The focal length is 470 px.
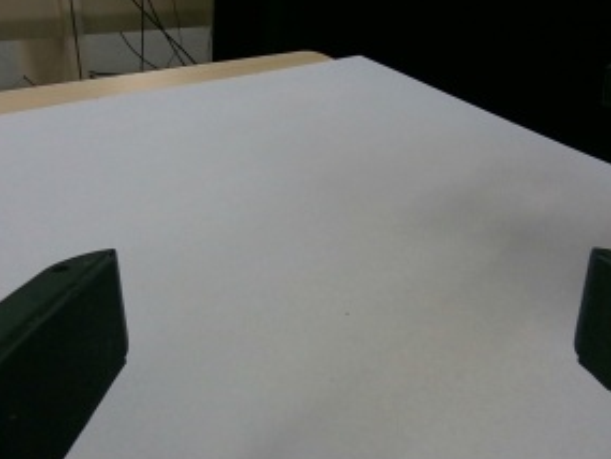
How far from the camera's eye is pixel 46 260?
0.275m

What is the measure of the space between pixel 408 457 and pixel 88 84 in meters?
0.505

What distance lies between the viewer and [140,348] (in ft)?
0.776

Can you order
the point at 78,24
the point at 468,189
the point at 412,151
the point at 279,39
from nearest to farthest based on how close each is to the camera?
the point at 468,189 → the point at 412,151 → the point at 279,39 → the point at 78,24

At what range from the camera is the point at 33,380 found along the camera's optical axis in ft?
0.201

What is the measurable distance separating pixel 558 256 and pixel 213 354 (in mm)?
272

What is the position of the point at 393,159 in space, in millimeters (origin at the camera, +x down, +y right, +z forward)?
(-67, 84, 445)

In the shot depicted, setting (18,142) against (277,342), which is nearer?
(277,342)

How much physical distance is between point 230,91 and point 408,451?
1.387 ft

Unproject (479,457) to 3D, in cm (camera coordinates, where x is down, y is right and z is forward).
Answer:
(10.6, 8.1, 21.4)

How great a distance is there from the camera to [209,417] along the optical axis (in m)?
0.212

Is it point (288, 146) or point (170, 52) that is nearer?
point (288, 146)

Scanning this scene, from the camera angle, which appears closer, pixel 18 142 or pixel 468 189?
pixel 18 142

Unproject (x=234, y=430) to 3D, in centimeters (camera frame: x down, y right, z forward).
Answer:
(9.0, -3.2, 20.9)

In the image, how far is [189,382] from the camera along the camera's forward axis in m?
0.225

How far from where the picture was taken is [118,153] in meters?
0.383

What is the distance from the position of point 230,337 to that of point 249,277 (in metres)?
0.049

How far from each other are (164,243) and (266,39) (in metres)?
1.237

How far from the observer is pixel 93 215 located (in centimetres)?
31.4

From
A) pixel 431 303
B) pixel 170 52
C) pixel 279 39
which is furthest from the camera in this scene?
pixel 170 52

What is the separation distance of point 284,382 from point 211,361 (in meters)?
0.039

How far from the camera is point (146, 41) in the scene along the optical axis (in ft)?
6.549

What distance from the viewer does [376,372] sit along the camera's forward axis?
0.804ft
